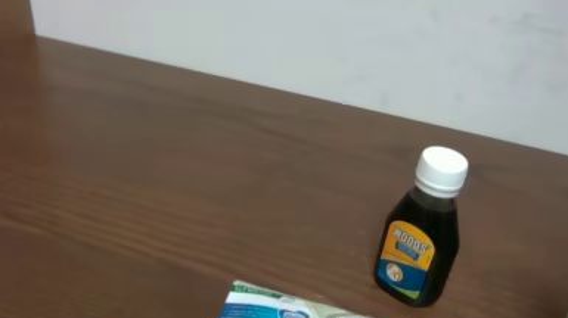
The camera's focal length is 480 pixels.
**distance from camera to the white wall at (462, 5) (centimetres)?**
52.5 centimeters

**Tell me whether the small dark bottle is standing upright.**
Yes, it is upright.

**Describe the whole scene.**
A small dark bottle with a white cap and a colourful label stands on a brown wooden surface. Part of a blue, white and green packet or box shows at the bottom edge of the view. A plain whitish wall is behind the surface.

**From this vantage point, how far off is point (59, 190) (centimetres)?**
41.9 centimeters

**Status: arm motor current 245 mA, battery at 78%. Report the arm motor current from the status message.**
245 mA

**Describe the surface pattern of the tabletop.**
Streaky wood grain

